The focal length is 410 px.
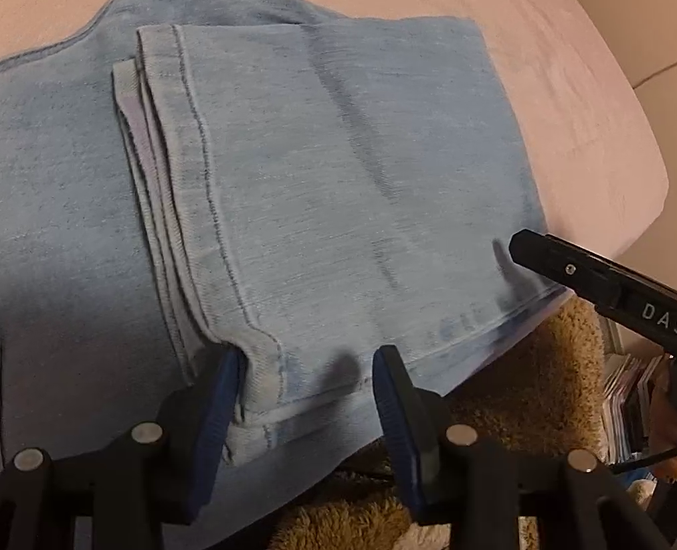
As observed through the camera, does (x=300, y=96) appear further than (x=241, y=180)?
Yes

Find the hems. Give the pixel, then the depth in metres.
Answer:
(178,191), 0.136 metres

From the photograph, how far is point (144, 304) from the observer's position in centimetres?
13.1

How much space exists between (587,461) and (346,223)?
12.8 cm

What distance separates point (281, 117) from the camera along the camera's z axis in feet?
0.544

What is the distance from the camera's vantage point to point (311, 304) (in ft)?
0.506

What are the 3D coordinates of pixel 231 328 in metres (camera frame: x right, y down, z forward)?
(-0.036, 0.018, 0.136)

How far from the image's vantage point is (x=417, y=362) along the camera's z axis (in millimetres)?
173

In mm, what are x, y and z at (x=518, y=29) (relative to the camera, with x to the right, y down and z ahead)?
(203, -265, 365)

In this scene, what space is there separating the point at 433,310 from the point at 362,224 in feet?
0.166

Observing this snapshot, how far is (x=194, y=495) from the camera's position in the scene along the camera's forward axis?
7.0 centimetres

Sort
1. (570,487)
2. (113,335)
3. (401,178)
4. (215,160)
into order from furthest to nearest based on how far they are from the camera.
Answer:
(401,178) > (215,160) > (113,335) > (570,487)

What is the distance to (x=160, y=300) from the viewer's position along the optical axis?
0.441ft

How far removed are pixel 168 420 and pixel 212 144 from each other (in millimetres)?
103

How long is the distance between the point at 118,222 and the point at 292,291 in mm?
69

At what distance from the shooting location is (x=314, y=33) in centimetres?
18.4

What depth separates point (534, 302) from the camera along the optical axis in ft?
0.719

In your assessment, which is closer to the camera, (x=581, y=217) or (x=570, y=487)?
(x=570, y=487)
